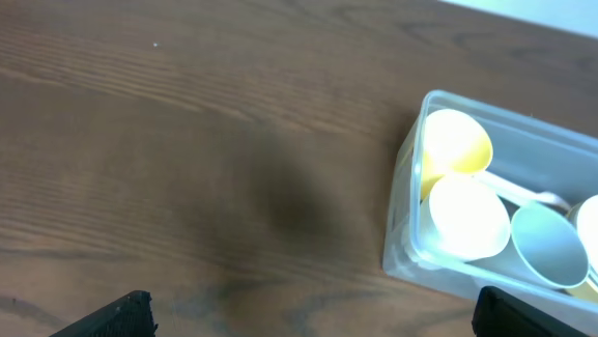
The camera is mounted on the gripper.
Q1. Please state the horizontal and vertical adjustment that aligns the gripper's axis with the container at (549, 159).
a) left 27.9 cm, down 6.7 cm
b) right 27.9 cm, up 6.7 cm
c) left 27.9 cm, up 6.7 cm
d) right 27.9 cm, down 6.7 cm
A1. d

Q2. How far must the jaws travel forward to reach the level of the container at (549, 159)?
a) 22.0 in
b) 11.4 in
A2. b

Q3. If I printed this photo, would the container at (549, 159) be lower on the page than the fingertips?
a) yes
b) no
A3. b

